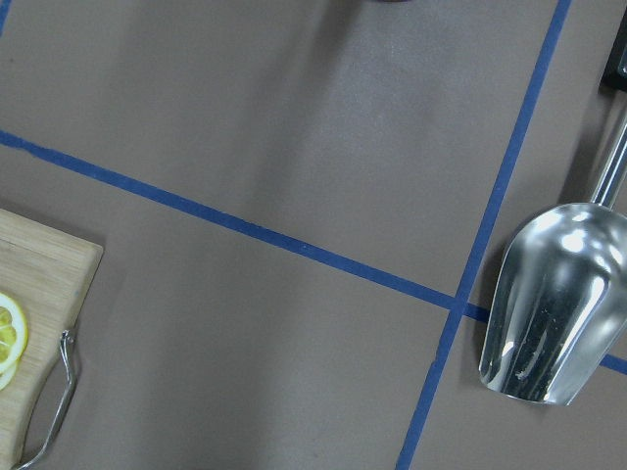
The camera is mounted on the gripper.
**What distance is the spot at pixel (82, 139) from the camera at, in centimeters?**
33.7 centimeters

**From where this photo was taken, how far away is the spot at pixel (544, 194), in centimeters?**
34.4 centimeters

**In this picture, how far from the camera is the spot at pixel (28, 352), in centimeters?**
31.1 centimeters

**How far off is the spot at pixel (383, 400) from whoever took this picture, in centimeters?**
33.4 centimeters

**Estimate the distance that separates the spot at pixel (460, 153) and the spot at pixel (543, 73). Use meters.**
0.090 meters

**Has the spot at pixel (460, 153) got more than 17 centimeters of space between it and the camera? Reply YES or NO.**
YES

